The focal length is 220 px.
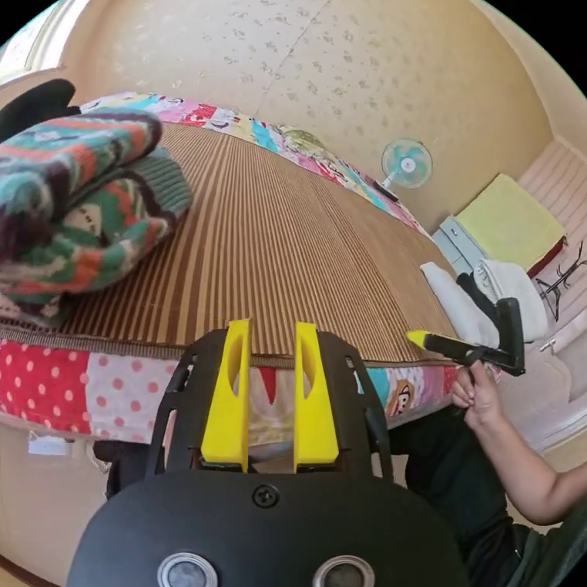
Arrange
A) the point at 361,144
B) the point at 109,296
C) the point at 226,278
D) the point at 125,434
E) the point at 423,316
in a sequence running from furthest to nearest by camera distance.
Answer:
the point at 361,144 → the point at 423,316 → the point at 226,278 → the point at 109,296 → the point at 125,434

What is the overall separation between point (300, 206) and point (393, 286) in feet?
1.106

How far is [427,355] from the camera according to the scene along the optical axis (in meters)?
0.442

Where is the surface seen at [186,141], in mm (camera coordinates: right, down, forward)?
(-351, -542, 602)

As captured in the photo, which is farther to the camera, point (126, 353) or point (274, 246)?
point (274, 246)

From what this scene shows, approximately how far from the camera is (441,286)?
0.762m

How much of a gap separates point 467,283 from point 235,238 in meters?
1.128

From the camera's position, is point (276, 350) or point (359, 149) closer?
point (276, 350)

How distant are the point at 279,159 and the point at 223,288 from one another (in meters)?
0.846

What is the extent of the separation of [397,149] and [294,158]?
42.31 inches

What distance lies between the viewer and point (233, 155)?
0.660 metres

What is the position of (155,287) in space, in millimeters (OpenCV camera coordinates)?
(-166, -12, 231)

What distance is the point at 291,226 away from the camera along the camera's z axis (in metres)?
0.493

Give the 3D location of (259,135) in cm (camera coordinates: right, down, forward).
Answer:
(-17.6, -91.8, 108.3)

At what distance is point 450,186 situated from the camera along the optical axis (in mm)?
2071

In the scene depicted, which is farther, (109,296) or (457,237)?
(457,237)

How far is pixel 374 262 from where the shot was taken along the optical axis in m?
0.602

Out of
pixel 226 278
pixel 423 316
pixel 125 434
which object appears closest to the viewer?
pixel 125 434

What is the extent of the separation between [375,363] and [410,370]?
10.6 centimetres

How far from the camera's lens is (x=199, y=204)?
383 mm

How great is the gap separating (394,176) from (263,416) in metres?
2.106

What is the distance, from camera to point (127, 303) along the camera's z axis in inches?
7.89

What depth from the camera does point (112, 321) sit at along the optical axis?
179 mm
